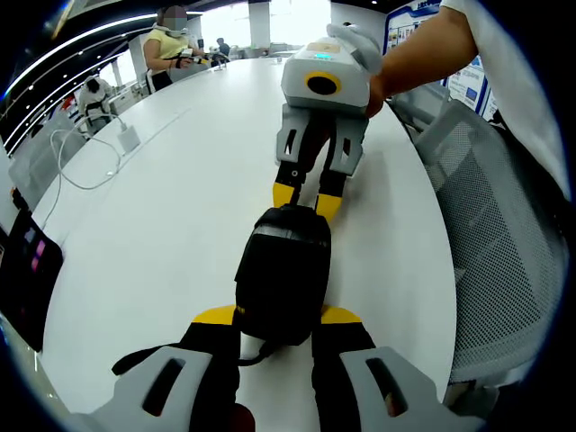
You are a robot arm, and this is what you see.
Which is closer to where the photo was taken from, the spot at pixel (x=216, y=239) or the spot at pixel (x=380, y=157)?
The spot at pixel (x=216, y=239).

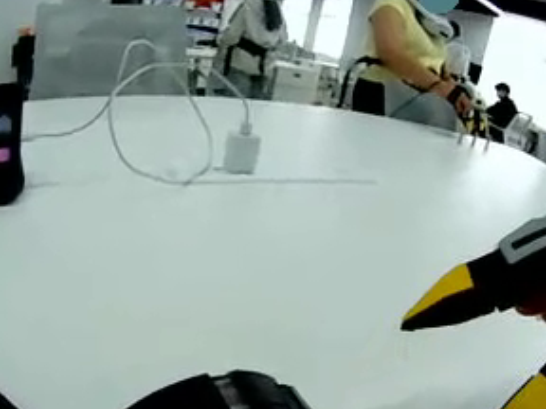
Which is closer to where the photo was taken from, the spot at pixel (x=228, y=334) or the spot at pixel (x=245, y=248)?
The spot at pixel (x=228, y=334).

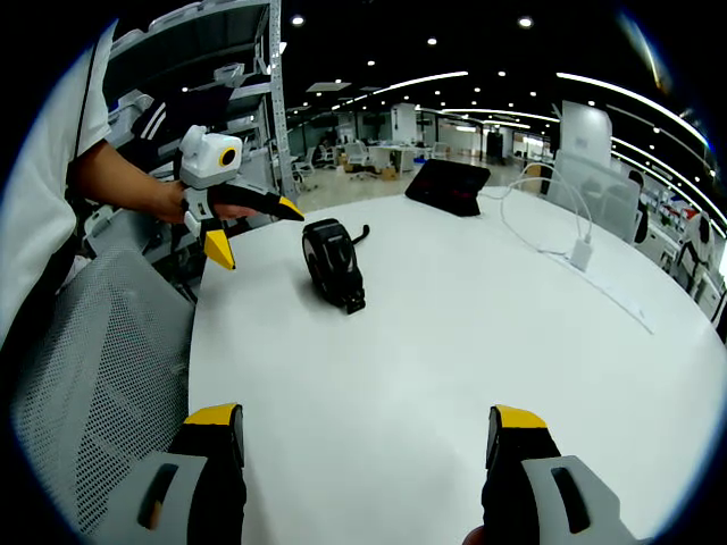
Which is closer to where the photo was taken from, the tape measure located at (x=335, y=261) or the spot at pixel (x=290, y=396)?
The spot at pixel (x=290, y=396).

